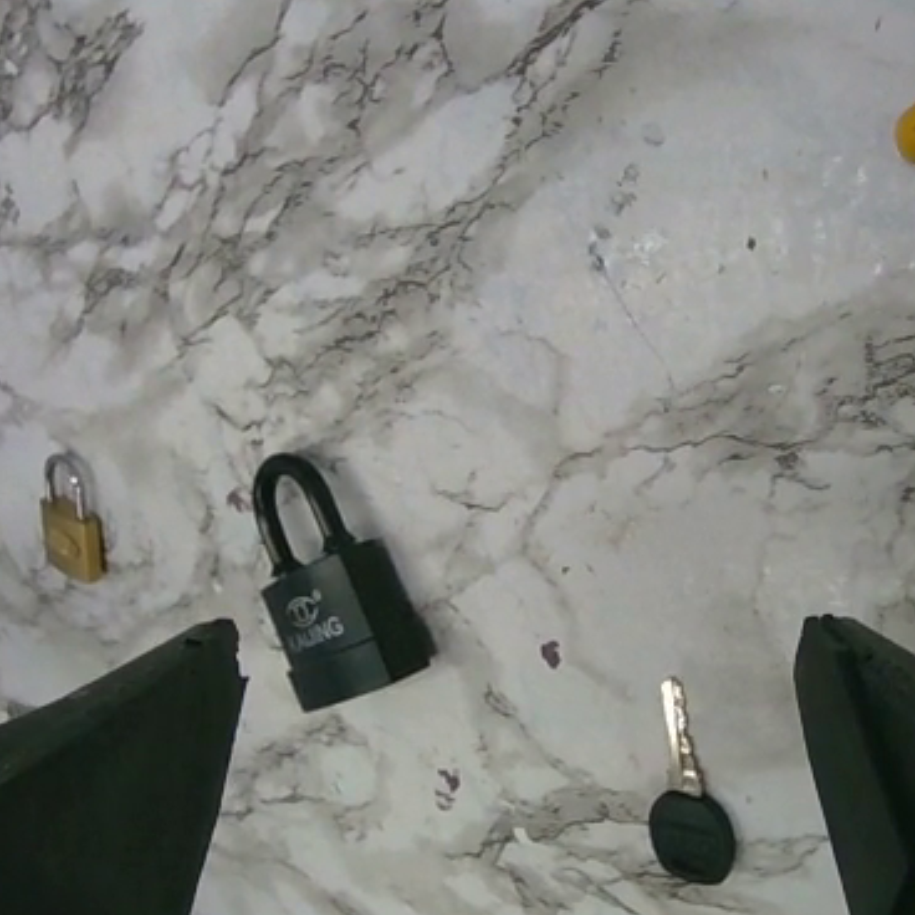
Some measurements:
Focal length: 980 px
Query: Nudge the brass padlock at x=70, y=528 a little leftward in the picture: are the key at x=689, y=826 and the brass padlock at x=70, y=528 then closer together or further apart?
Result: Further apart
Query: Would pulling the key at x=689, y=826 to the right bring it closer to the centre of the photo?
Result: No
Query: To stop the brass padlock at x=70, y=528 from being pushed sideways into the black padlock at x=351, y=635, which side of the brass padlock at x=70, y=528 should a stopper go on, right or left, as the camera sees it?
Result: Right
Query: Would a student be correct in claiming the camera is closer to the brass padlock at x=70, y=528 than to the key at x=689, y=826?
Result: No
